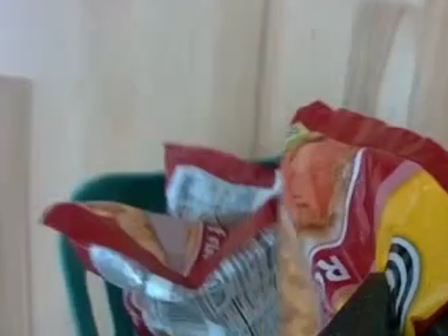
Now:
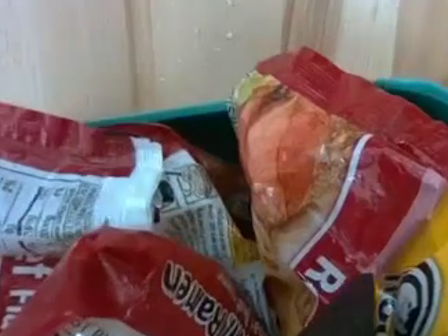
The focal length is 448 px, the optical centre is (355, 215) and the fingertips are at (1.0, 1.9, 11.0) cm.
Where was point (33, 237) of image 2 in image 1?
[222, 212]
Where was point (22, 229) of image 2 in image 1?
[218, 208]
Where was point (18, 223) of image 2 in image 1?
[216, 205]
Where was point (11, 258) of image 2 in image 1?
[212, 220]
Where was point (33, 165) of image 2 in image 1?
[226, 179]
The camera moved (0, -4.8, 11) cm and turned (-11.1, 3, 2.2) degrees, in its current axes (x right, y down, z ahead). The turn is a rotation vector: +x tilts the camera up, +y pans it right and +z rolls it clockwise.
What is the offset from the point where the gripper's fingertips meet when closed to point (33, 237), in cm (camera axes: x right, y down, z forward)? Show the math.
In image 1: (222, 212)
Lens distortion: small
Corrected for the turn = (222, 212) rotated by (11.1, -3, -2.2) degrees = (191, 129)
Disparity in x = 191 - 33 = 158 px
Pixels from centre = 191 - 355 = -164 px
Depth = (focal length * move right - pixels from centre * move ahead) / disparity = (448 * 0 - (-164) * 11) / 158 = (0 - (-1804)) / 158 = 1804 / 158 = 11.4 cm
Right of the camera = (x - centre x) * depth / focal length = (33 - 355) * 11.4 / 448 = -8.2 cm
Down from the camera = (y - centre y) * depth / focal length = (237 - 215) * 11.4 / 448 = 0.6 cm
From the fingertips = (right, down, depth) - fingertips = (-8.2, 0.6, 11.4) - (1.0, 1.9, 11.0) = (-9.2, -1.3, 0.4) cm
Between the fingers? no
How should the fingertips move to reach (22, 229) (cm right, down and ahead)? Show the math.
In image 1: (218, 208)
Lens distortion: small
Corrected for the turn = (218, 208) rotated by (11.1, -3, -2.2) degrees = (187, 125)
Disparity in x = 187 - 22 = 165 px
Pixels from centre = 187 - 355 = -168 px
Depth = (focal length * move right - pixels from centre * move ahead) / disparity = (448 * 0 - (-168) * 11) / 165 = (0 - (-1848)) / 165 = 1848 / 165 = 11.2 cm
Right of the camera = (x - centre x) * depth / focal length = (22 - 355) * 11.2 / 448 = -8.3 cm
Down from the camera = (y - centre y) * depth / focal length = (229 - 215) * 11.2 / 448 = 0.3 cm
From the fingertips = (right, down, depth) - fingertips = (-8.3, 0.3, 11.2) - (1.0, 1.9, 11.0) = (-9.3, -1.6, 0.2) cm
Between the fingers? no
